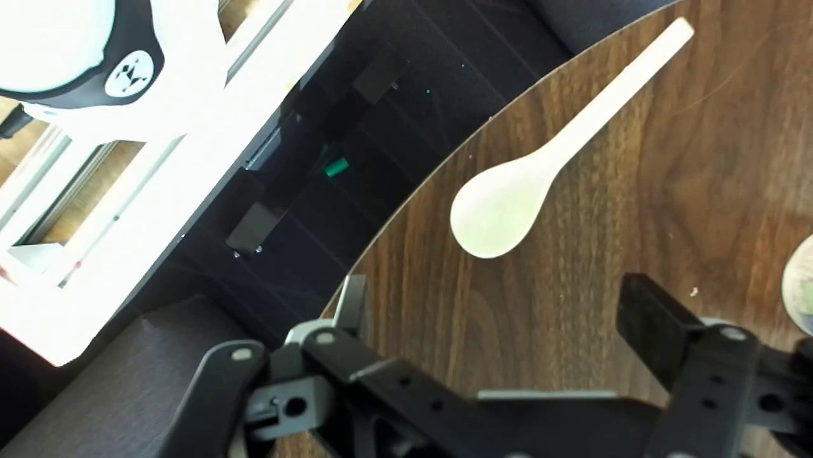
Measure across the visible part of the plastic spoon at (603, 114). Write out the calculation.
Real size: about 15.1 cm
Endpoints: (458, 244), (694, 34)
Size in the image = sqrt((694 - 458)^2 + (244 - 34)^2) = 316 px
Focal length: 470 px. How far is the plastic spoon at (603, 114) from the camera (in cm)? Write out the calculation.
Depth = focal length * real size / size in the image = 470 * 15.1 / 316 = 22.5 cm
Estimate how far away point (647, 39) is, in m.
0.221
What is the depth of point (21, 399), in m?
1.269
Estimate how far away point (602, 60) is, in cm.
22.1
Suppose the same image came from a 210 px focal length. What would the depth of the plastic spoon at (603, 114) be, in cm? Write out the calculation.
Depth = focal length * real size / size in the image = 210 * 15.1 / 316 = 10.0 cm
